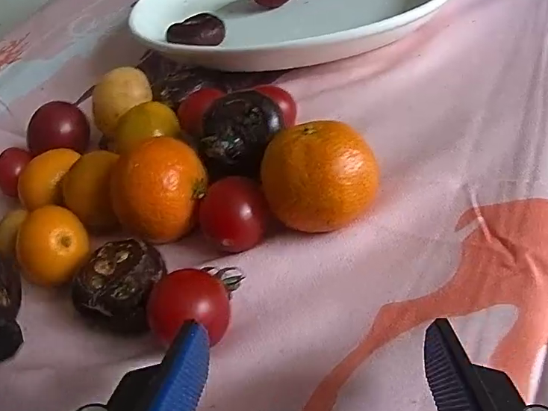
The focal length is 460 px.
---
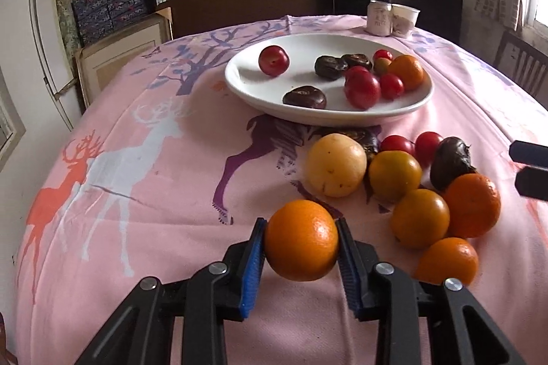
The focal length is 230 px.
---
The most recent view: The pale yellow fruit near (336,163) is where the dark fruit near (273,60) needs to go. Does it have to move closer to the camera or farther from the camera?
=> closer
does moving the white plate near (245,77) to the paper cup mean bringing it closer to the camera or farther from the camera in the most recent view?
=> farther
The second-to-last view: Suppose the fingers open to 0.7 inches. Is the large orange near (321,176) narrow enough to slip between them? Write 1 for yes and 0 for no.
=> 0
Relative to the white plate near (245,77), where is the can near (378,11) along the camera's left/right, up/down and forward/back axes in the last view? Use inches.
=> right by 10.1 inches; up by 10.3 inches; forward by 6.7 inches
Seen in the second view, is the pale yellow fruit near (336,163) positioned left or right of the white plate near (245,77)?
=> right
